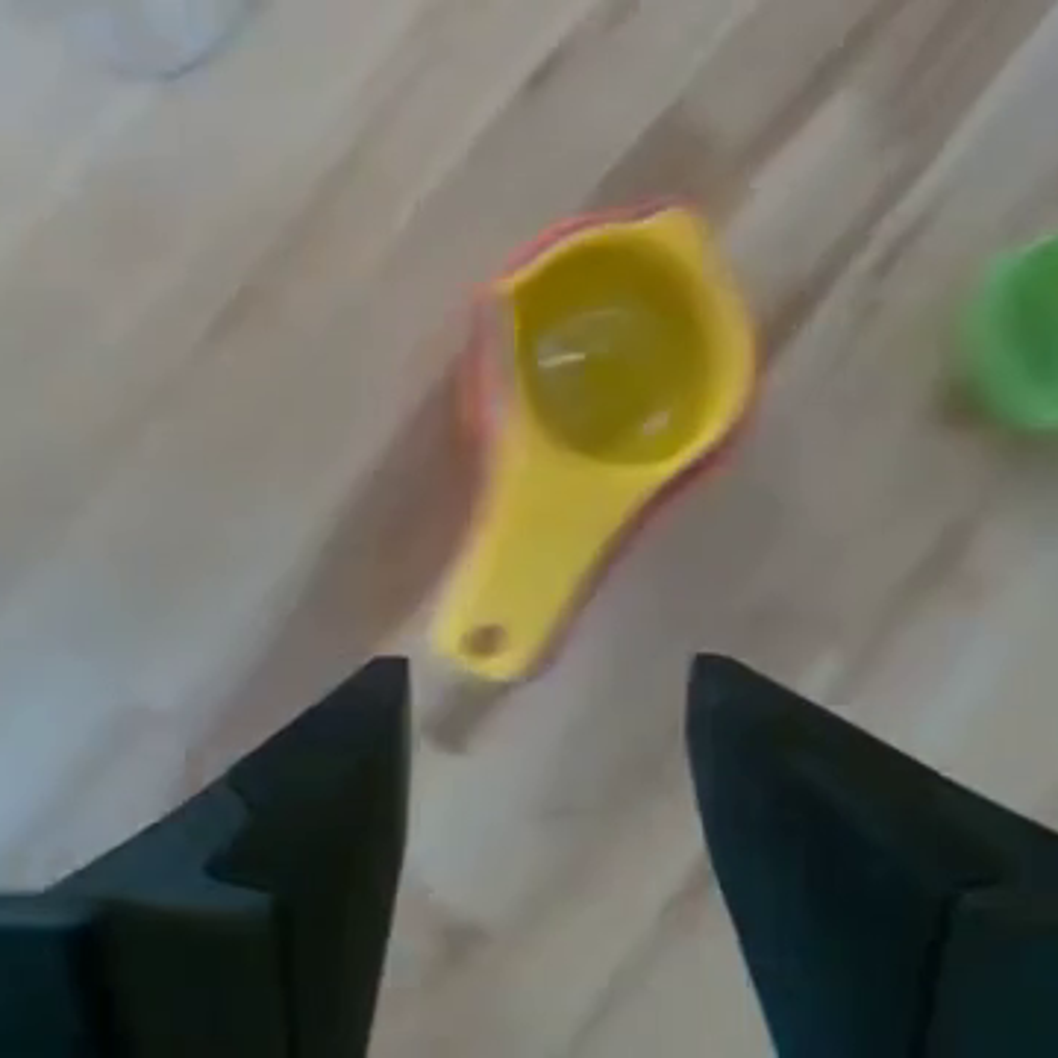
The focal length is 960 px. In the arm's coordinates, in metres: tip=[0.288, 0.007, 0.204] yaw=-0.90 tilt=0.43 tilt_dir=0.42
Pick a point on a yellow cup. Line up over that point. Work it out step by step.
Yellow cup: at (606, 377)
Spot straight below the gripper: (446, 643)
Gap right in the image ≈ 0.050 m
Gap up in the image ≈ 0.081 m
Image right, in the arm's axes = (cos(yaw), sin(yaw)) = (cos(-0.90), sin(-0.90)) = (0.622, -0.783)
Image up, in the arm's axes = (-sin(yaw), cos(yaw)) = (0.783, 0.622)
Move = gap right × image right + gap up × image up = 0.050 × (0.622, -0.783) + 0.081 × (0.783, 0.622) = (0.095, 0.011) m
New position = tip + move = (0.288, 0.007) + (0.095, 0.011) = (0.383, 0.018) m
Length of the move = √(0.095² + 0.011²) = 0.096 m
Lined up before the move (within 0.02 m)? 0.096 ≥ 0.02, so no
